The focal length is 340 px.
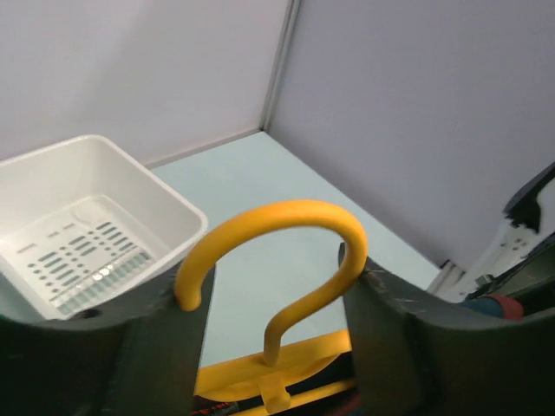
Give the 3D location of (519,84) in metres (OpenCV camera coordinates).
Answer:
(0.481, -0.254, 0.674)

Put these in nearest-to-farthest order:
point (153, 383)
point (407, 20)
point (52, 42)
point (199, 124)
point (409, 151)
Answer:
1. point (153, 383)
2. point (52, 42)
3. point (407, 20)
4. point (409, 151)
5. point (199, 124)

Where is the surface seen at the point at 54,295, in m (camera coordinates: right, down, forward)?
(-0.399, 0.149, 0.591)

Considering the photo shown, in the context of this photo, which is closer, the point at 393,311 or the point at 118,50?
the point at 393,311

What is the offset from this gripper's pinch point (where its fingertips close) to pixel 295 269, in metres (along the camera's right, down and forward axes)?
(0.036, 0.120, 0.637)

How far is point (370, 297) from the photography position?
3.94 inches

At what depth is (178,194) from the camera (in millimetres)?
631

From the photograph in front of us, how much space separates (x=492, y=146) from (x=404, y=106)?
224 millimetres

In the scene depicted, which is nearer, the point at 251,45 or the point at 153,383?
the point at 153,383

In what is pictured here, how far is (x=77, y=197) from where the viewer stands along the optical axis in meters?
0.737

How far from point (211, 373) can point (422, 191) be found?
2.884ft

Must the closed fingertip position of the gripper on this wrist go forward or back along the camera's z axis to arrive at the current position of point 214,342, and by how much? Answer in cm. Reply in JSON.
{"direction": "forward", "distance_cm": 47.6}

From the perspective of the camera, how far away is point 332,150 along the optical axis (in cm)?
105.2

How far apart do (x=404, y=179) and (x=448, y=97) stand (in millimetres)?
238

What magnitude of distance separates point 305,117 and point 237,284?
601 mm

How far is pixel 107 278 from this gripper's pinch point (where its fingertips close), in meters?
0.598

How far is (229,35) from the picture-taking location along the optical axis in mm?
853

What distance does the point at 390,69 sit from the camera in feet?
2.749

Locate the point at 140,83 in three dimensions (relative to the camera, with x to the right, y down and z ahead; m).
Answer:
(-0.316, -0.286, 0.758)

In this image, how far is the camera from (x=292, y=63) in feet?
3.382

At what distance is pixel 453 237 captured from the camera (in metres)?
0.897

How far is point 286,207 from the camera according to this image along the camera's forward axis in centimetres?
9.0

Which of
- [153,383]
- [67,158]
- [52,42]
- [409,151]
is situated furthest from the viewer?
[409,151]

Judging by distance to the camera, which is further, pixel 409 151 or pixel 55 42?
pixel 409 151

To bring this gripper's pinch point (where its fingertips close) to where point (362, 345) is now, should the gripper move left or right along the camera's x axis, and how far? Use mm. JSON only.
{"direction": "right", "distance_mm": 29}

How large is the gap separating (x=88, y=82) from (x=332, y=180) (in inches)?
28.30

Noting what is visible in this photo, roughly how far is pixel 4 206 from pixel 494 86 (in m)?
0.991
